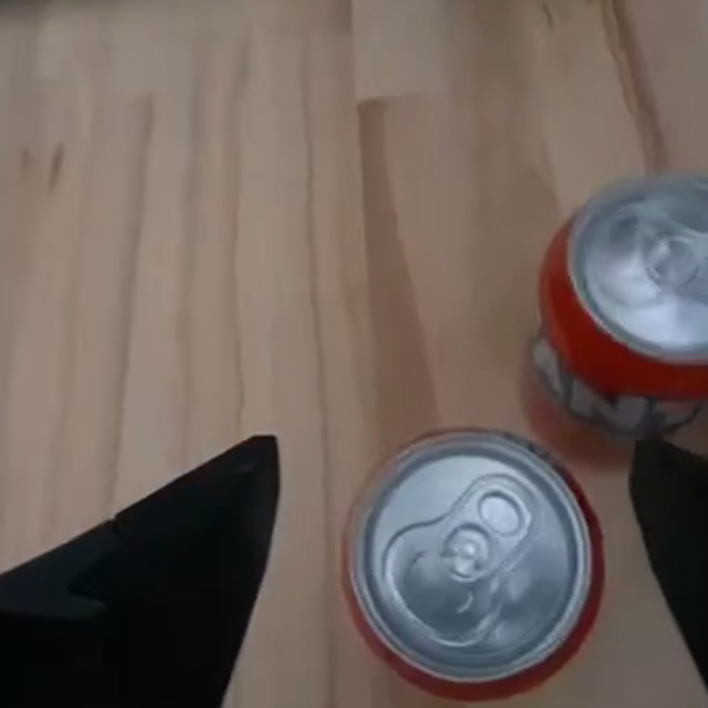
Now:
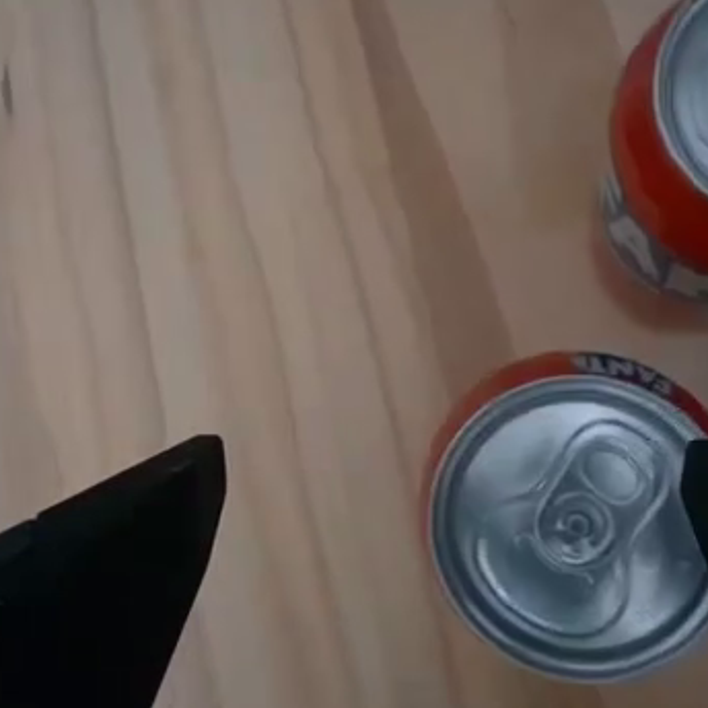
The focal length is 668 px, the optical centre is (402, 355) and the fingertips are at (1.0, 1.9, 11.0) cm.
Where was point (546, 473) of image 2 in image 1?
[451, 508]
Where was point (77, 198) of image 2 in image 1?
[92, 267]
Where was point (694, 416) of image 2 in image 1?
[569, 482]
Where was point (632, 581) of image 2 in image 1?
[505, 600]
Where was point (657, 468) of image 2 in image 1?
[536, 514]
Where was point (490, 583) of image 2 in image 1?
[391, 591]
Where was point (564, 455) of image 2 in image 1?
[467, 496]
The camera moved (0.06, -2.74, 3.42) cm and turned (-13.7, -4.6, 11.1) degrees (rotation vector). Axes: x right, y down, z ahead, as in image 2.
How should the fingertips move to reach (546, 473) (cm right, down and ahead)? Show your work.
In image 1: (451, 508)
Lens distortion: small
Without the rotation = (451, 508) rotated by (13.7, 4.6, -11.1) degrees = (516, 330)
Shift in y = 330 - 473 = -143 px
Pixels from centre = 330 - 355 = -25 px
Depth = (focal length * move down - pixels from centre * move ahead) / shift = (668 * (-2.74) - (-25) * 3.42) / (-143) = (-1830.32 - (-85.5)) / (-143) = -1744.82 / (-143) = 12.2 cm
Right of the camera = (x - centre x) * depth / focal length = (546 - 402) * 12.2 / 668 = 2.6 cm
Down from the camera = (y - centre y) * depth / focal length = (473 - 355) * 12.2 / 668 = 2.2 cm
Offset = (right, down, depth) - fingertips = (2.6, 2.2, 12.2) - (1.0, 1.9, 11.0) = (1.6, 0.3, 1.2) cm
Between the fingers? maybe
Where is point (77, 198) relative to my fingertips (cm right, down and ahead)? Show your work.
In image 1: (92, 267)
Lens distortion: small
Without the rotation = (92, 267) rotated by (13.7, 4.6, -11.1) degrees = (114, 162)
Shift in x = 114 - 77 = 37 px
Pixels from centre = 114 - 402 = -288 px
Depth = (focal length * move right - pixels from centre * move ahead) / shift = (668 * 0.06 - (-288) * 3.42) / 37 = (40.08 - (-984.96)) / 37 = 1025.04 / 37 = 27.7 cm
Right of the camera = (x - centre x) * depth / focal length = (77 - 402) * 27.7 / 668 = -13.5 cm
Down from the camera = (y - centre y) * depth / focal length = (198 - 355) * 27.7 / 668 = -6.5 cm
Offset = (right, down, depth) - fingertips = (-13.5, -6.5, 27.7) - (1.0, 1.9, 11.0) = (-14.5, -8.4, 16.7) cm
Between the fingers? no
